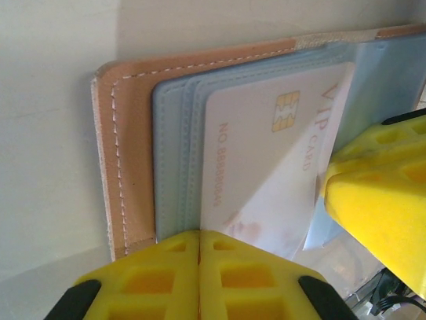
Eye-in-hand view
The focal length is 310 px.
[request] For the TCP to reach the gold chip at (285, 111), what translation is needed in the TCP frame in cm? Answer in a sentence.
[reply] You'd move 2.4 cm to the right, 3.9 cm up and 1.2 cm forward.
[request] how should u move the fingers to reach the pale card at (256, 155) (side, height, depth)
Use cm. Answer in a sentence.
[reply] It needs 1.6 cm to the right, 2.7 cm up and 0.8 cm forward.
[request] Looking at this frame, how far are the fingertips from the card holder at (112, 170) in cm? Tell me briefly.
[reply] approx 4.1 cm
